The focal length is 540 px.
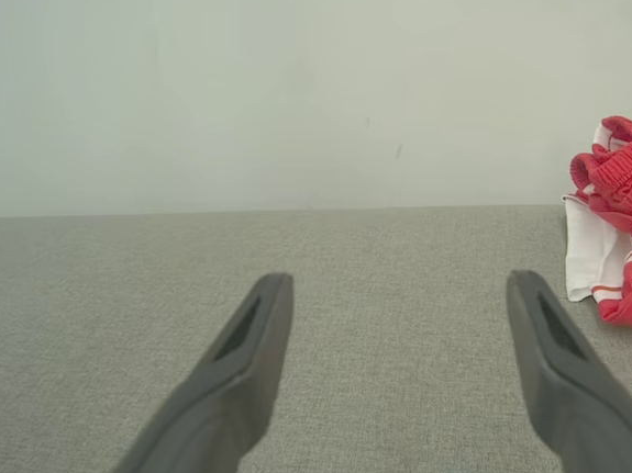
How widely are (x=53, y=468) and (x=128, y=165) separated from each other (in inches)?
18.54

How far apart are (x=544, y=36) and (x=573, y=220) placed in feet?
0.779

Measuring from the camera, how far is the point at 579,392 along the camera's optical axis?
0.073m

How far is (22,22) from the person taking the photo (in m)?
0.639

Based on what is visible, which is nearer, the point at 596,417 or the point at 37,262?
the point at 596,417

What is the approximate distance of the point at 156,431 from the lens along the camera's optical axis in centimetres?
7.5

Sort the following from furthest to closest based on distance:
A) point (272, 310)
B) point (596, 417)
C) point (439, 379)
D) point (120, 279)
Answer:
point (120, 279) > point (439, 379) > point (272, 310) > point (596, 417)

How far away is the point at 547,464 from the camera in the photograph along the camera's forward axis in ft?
0.696

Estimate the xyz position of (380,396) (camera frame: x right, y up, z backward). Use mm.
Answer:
(32, -78, -261)

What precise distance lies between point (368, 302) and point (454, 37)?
31.9cm

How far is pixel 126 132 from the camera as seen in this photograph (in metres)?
0.665

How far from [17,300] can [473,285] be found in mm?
305

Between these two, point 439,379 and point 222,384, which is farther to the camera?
point 439,379

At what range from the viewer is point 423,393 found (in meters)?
0.258

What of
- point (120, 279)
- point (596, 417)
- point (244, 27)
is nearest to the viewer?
point (596, 417)

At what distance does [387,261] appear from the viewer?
37.0cm

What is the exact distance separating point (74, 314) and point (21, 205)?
1.484 feet

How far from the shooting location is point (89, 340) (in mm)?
341

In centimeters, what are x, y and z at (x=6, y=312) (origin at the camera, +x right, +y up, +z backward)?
(-19.8, -4.9, -38.7)

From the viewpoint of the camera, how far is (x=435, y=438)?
9.25 inches

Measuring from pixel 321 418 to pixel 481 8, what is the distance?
417mm

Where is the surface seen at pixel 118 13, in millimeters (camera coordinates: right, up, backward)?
(-204, 233, -602)

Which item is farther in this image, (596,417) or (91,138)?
(91,138)
